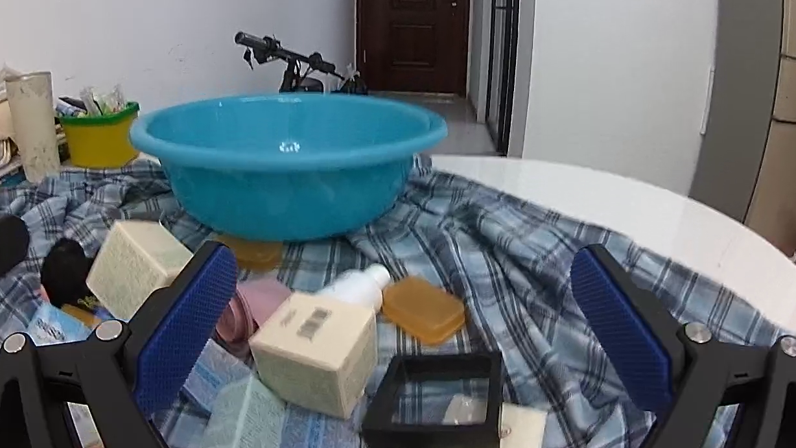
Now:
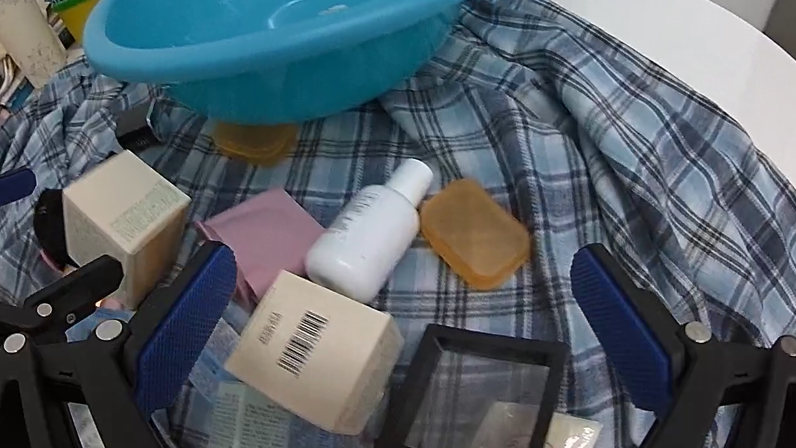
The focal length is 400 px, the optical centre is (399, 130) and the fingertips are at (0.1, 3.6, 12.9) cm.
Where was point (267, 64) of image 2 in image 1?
[272, 168]
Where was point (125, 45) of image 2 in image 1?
[164, 140]
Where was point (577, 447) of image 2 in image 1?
[531, 424]
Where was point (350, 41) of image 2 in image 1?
[331, 167]
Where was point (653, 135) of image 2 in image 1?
[551, 246]
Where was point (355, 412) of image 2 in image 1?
[344, 395]
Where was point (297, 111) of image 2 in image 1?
[285, 229]
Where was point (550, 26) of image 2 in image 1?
[471, 193]
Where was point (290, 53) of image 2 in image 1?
[288, 165]
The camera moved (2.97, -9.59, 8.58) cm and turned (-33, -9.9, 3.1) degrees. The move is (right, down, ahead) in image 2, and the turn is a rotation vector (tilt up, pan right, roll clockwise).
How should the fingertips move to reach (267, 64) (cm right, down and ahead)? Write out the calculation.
Same point in image 1: (272, 168)
Lens distortion: small
Corrected for the turn = (272, 168) rotated by (33, 9.9, -3.1) degrees = (332, -70)
Shift in y = -70 - 64 = -134 px
Pixels from centre = -70 - 130 = -200 px
Depth = (focal length × move down - pixels from centre × move ahead) / shift = (400 × (-9.59) - (-200) × 8.58) / (-134) = (-3836 - (-1716)) / (-134) = -2120 / (-134) = 15.8 cm
Right of the camera ≈ -5.5 cm
Down from the camera ≈ -2.7 cm
Offset = (right, down, depth) - fingertips = (-5.5, -2.7, 15.8) - (0.1, 3.6, 12.9) = (-5.6, -6.3, 2.9) cm
Would the fingertips close on that exact spot? no
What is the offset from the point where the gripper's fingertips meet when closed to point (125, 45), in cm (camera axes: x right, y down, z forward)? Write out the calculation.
Same point in image 1: (164, 140)
Lens distortion: too large to triangulate
Depth by eye ≈ 24.6 cm
Right of the camera ≈ -20.8 cm
Down from the camera ≈ -6.4 cm
Offset = (right, down, depth) - fingertips = (-20.8, -6.4, 24.6) - (0.1, 3.6, 12.9) = (-20.9, -10.0, 11.7) cm
Would the fingertips close on that exact spot? no
